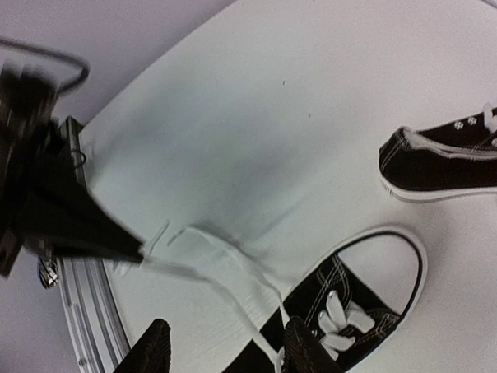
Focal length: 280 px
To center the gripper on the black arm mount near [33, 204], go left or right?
Left

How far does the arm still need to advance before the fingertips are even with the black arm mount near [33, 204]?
About 5.4 centimetres

